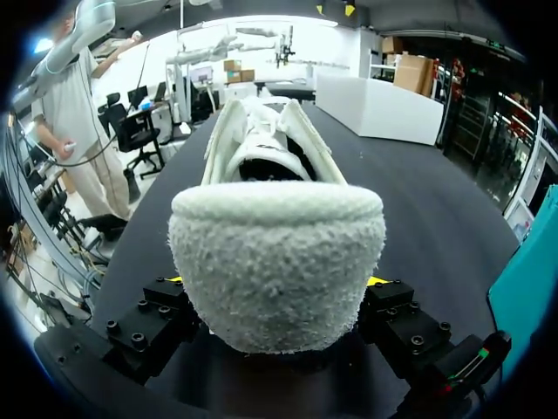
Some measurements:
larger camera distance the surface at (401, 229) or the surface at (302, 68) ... The surface at (302, 68).
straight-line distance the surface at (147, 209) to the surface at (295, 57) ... 4.277 m.
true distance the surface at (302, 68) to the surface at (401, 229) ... 4.250 m.
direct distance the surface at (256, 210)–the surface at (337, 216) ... 0.022 m.
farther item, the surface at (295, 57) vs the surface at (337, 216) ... The surface at (295, 57).
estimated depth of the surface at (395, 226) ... 0.173 m.
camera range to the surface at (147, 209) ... 0.193 m.
